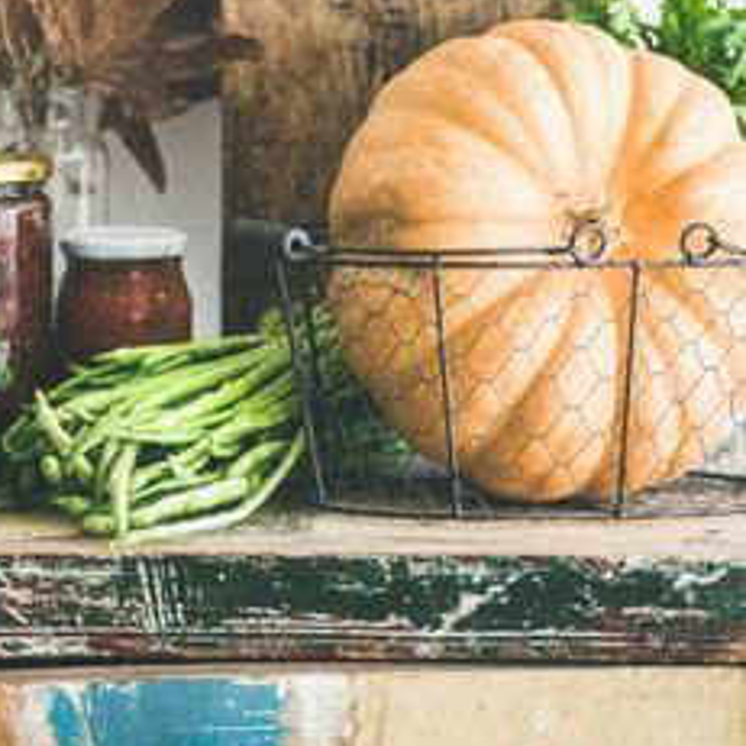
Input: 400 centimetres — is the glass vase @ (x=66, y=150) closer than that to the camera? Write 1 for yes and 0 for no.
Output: 1
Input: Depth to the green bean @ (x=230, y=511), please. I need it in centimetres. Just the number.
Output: 144.0
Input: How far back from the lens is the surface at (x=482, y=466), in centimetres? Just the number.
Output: 146.7
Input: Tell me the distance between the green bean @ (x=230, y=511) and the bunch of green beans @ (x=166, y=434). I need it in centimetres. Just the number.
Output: 4.9
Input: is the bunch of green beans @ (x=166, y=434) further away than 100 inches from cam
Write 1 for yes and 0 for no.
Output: 0
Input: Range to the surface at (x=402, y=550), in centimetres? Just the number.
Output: 140.3
